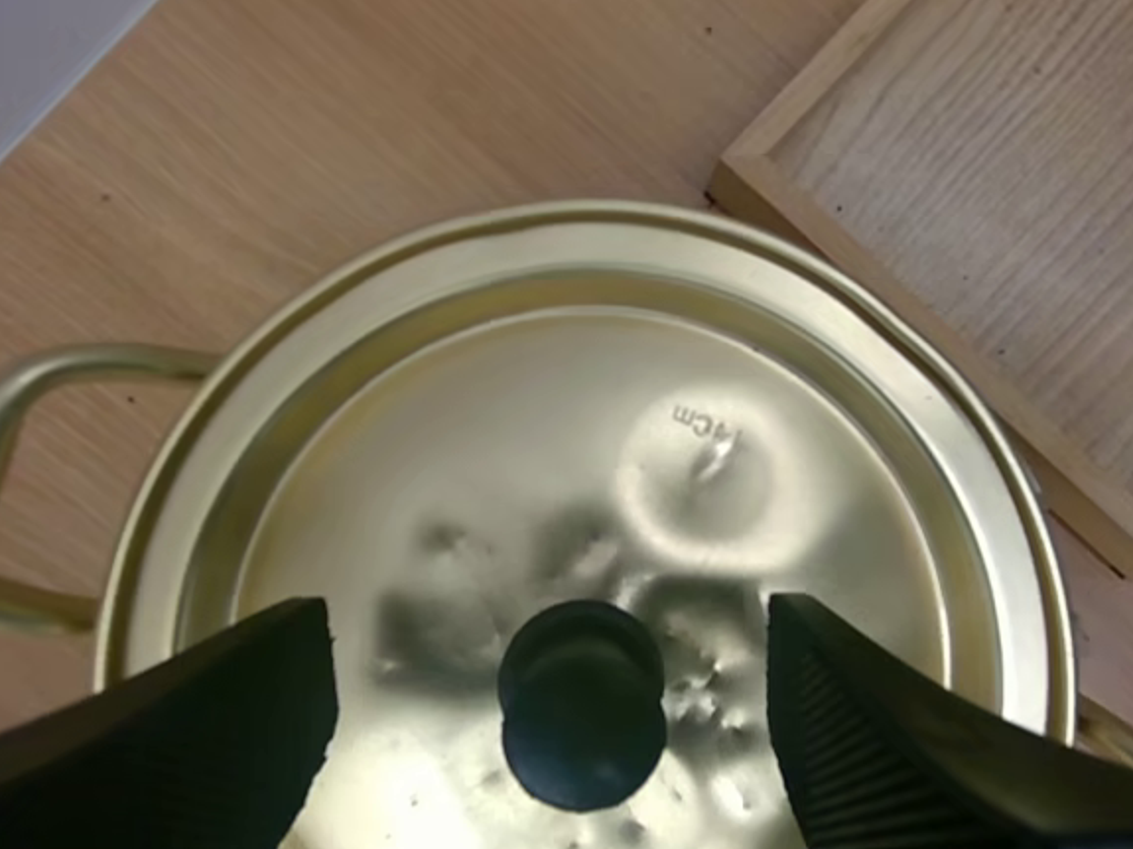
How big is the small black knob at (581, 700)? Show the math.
True size ≈ 3.3 cm
Edge pixels: (578, 601), (585, 810)
Size in the image = √((585 − 578)² + (810 − 601)²) = 209 px
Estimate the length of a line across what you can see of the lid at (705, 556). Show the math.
True size ≈ 16.4 cm
Edge pixels: (119, 556), (1053, 556)
Size in the image = 1053 − 119 = 934 px
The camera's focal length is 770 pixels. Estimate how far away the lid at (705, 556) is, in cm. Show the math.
Distance from the camera = focal length × true size / size in the image = 770 × 16.4 / 934 = 13.5 cm
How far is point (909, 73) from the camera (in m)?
0.206
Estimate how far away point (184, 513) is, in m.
0.135
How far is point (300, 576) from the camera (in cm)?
13.9
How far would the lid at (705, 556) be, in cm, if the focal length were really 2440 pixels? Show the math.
Distance from the camera = focal length × true size / size in the image = 2440 × 16.4 / 934 = 42.8 cm
